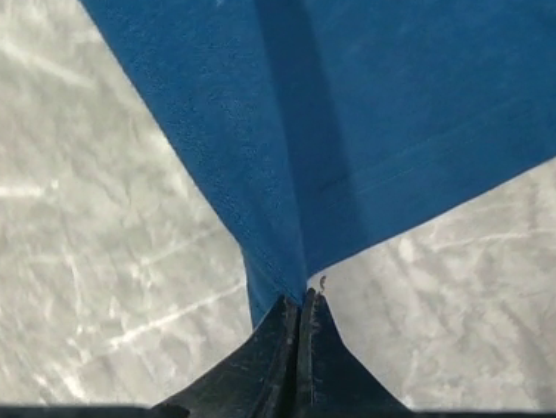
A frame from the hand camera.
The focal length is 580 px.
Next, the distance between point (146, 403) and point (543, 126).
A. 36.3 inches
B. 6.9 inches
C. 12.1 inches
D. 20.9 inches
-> B
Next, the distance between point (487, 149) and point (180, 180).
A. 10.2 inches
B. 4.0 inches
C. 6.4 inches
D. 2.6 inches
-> B
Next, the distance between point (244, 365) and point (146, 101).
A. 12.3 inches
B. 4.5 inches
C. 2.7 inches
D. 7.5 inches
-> B
